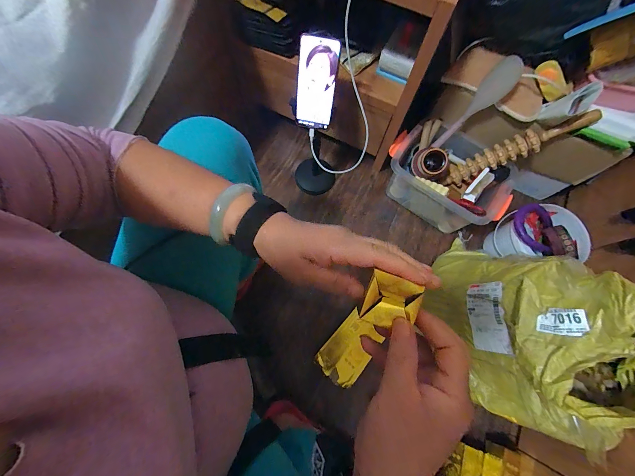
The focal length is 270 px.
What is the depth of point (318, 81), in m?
0.527
